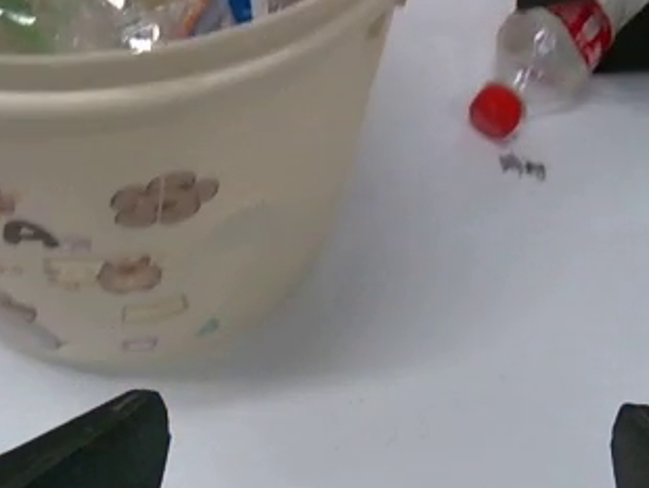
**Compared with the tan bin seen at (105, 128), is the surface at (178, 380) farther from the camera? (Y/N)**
Y

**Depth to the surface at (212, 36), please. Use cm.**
About 20.6 centimeters from the camera.

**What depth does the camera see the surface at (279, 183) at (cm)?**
29.2 centimeters.

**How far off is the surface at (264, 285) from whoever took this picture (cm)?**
The depth is 38.1 centimeters.

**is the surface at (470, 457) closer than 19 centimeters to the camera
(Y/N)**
N

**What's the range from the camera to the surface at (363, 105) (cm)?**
Close to 31.8 centimeters.

